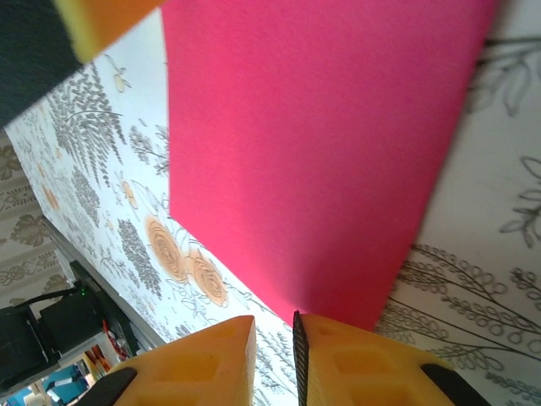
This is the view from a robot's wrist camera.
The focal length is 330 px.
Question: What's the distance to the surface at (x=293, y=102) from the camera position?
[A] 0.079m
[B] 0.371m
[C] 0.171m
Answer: A

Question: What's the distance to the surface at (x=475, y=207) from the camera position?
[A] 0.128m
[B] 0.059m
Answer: B

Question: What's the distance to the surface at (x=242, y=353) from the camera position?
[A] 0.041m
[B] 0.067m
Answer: B

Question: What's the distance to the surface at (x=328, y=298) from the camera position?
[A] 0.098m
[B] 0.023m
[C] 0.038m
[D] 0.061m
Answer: A

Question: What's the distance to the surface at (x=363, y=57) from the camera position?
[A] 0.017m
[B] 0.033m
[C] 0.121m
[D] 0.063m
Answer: D

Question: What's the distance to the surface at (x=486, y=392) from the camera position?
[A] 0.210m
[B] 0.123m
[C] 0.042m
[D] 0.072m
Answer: D

